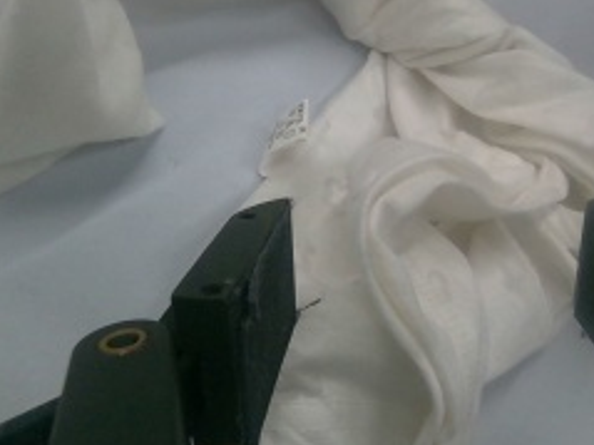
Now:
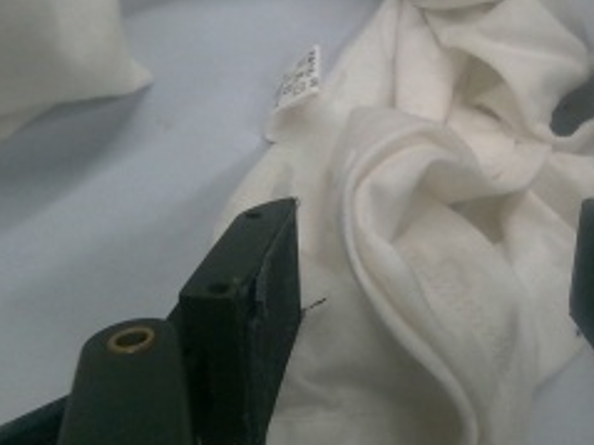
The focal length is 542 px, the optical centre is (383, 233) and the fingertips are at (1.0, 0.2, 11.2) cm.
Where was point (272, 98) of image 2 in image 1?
[265, 141]
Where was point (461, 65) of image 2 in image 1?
[449, 112]
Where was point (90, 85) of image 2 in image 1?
[117, 129]
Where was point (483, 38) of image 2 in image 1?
[470, 88]
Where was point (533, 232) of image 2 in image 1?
[494, 257]
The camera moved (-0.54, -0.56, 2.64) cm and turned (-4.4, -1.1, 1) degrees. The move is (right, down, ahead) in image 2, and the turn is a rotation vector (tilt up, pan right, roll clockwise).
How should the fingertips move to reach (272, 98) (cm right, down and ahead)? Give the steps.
Match in image 1: (265, 141)
Lens distortion: small
Without the rotation = (265, 141) rotated by (4.4, 1.1, -1) degrees = (272, 100)
Shift in y = 100 - 98 = 2 px, too small to triangulate
Depth by eye ≈ 15.7 cm
Right of the camera = (x - centre x) * depth / focal length = (272 - 383) * 15.7 / 542 = -3.2 cm
Down from the camera = (y - centre y) * depth / focal length = (98 - 233) * 15.7 / 542 = -3.9 cm
From the fingertips = (right, down, depth) - fingertips = (-3.2, -3.9, 15.7) - (1.0, 0.2, 11.2) = (-4.2, -4.1, 4.5) cm
If I closed now, would that point be between the fingertips? no
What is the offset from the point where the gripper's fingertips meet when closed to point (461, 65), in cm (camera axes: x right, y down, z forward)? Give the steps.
Match in image 1: (449, 112)
Lens distortion: small
Without the rotation = (449, 112) rotated by (4.4, 1.1, -1) degrees = (459, 66)
Shift in x = 459 - 461 = -2 px, too small to triangulate
Depth by eye ≈ 16.7 cm
Right of the camera = (x - centre x) * depth / focal length = (461 - 383) * 16.7 / 542 = 2.4 cm
Down from the camera = (y - centre y) * depth / focal length = (65 - 233) * 16.7 / 542 = -5.2 cm
From the fingertips = (right, down, depth) - fingertips = (2.4, -5.2, 16.7) - (1.0, 0.2, 11.2) = (1.4, -5.4, 5.5) cm
If I closed now, would that point be between the fingertips? no
